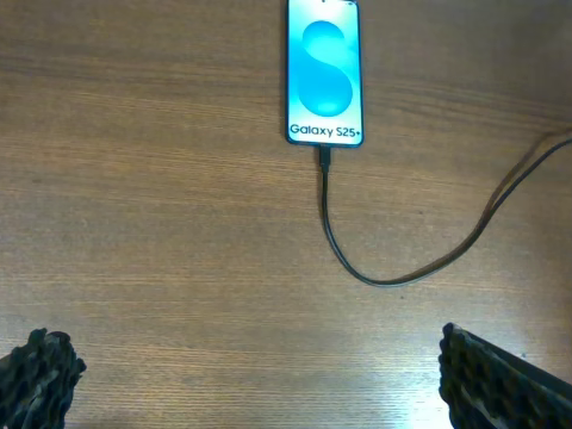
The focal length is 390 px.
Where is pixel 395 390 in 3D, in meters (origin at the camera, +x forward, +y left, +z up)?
(0.353, -0.098, -0.158)

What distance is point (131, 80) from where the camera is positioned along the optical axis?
346mm

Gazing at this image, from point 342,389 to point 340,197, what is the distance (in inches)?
6.79

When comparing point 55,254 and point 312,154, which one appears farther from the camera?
point 312,154

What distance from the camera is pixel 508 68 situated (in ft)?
1.451

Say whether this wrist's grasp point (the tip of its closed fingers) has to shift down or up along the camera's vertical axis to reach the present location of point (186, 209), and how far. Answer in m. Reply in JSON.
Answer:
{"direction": "up", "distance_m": 0.039}

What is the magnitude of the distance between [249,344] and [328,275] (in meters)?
0.093

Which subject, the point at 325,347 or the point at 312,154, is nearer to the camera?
the point at 325,347

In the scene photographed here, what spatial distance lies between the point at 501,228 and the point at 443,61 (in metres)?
0.186

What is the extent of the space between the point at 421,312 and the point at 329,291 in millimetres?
92

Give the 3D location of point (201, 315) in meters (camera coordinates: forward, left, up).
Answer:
(0.326, 0.072, -0.086)

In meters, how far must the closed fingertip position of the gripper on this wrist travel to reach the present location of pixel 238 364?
0.252

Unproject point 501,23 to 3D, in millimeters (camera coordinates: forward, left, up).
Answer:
(451, -243, 217)

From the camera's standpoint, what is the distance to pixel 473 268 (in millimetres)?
391

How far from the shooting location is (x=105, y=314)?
0.310 metres

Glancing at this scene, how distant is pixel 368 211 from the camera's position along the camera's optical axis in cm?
37.6

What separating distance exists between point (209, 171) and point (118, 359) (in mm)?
176

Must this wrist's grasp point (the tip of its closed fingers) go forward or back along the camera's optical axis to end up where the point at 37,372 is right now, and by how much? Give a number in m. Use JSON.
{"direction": "back", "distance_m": 0.019}

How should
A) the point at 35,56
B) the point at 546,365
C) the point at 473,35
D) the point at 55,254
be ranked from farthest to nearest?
1. the point at 473,35
2. the point at 546,365
3. the point at 35,56
4. the point at 55,254

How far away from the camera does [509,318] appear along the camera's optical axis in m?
0.391

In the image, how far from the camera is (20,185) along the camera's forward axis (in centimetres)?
31.1

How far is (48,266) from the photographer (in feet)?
1.002

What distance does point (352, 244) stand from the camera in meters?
0.367

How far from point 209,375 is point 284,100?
0.851 ft

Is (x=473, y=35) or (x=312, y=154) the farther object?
(x=473, y=35)

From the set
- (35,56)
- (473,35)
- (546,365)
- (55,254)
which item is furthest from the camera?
(473,35)

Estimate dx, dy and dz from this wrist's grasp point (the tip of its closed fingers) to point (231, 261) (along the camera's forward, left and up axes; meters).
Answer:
(0.244, 0.041, -0.008)
